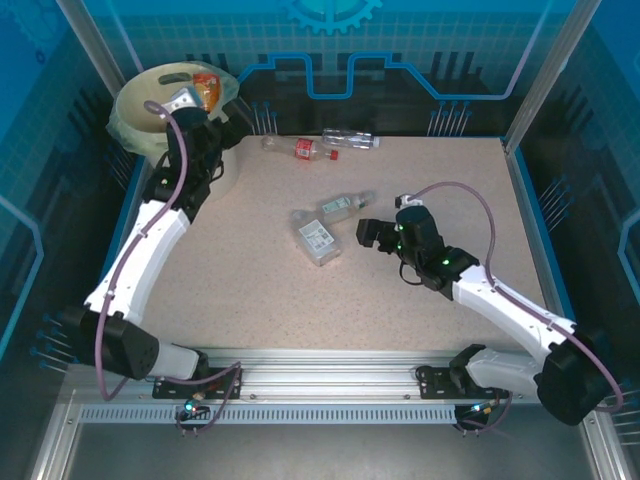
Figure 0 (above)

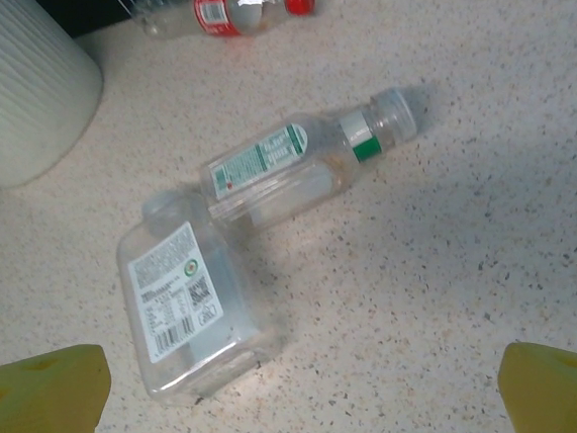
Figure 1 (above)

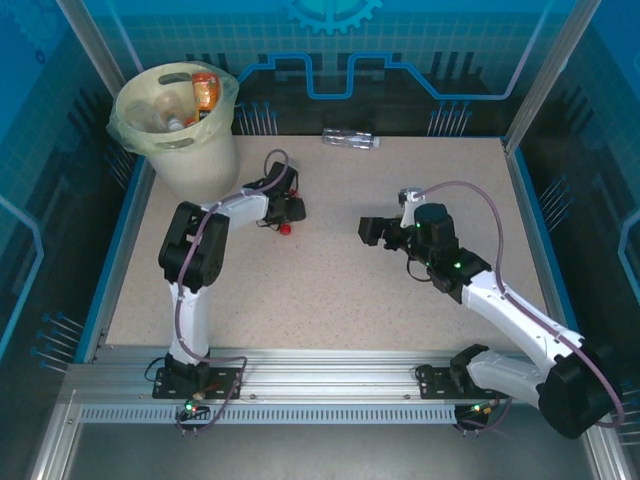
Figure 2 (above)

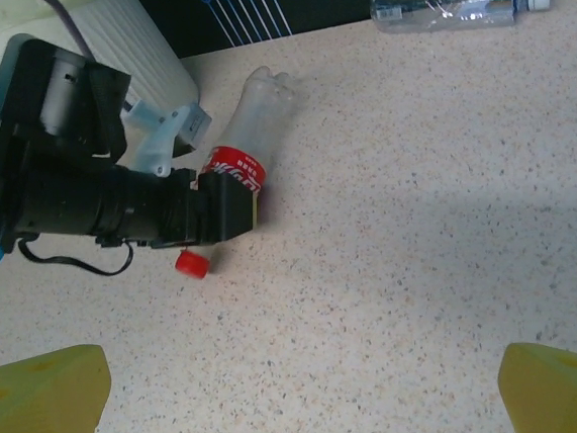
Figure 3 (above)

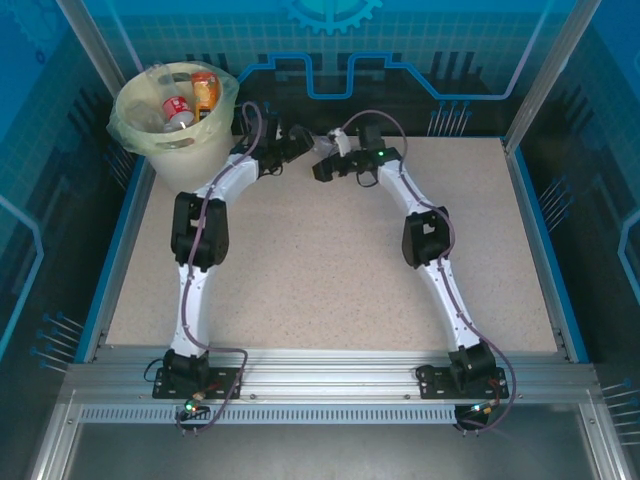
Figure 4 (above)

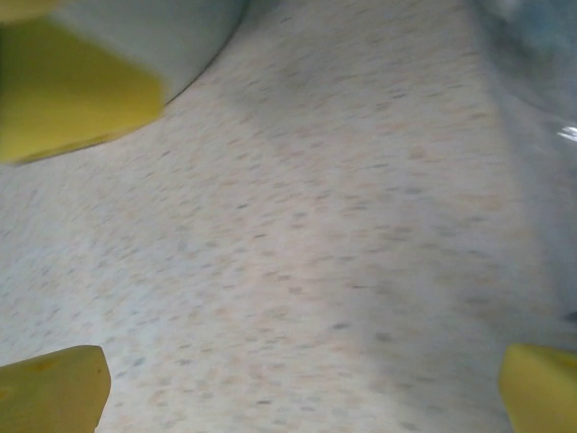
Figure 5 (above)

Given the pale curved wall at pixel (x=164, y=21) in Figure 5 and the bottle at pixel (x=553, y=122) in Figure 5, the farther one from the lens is the pale curved wall.
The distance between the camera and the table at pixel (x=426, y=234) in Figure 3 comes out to thirty-two centimetres.
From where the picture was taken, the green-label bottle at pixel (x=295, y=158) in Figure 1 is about twenty-seven centimetres away.
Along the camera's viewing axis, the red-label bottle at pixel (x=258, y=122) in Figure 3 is forty-four centimetres out.
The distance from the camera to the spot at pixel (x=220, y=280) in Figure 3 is thirty-nine centimetres.
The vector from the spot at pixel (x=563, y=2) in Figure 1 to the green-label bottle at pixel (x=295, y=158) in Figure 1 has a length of twenty-five centimetres.
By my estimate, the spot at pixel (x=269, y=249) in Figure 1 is thirty-two centimetres from the camera.
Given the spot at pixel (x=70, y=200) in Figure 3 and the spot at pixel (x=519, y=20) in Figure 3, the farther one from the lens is the spot at pixel (x=519, y=20) in Figure 3.
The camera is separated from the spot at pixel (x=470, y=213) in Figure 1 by twenty-seven centimetres.
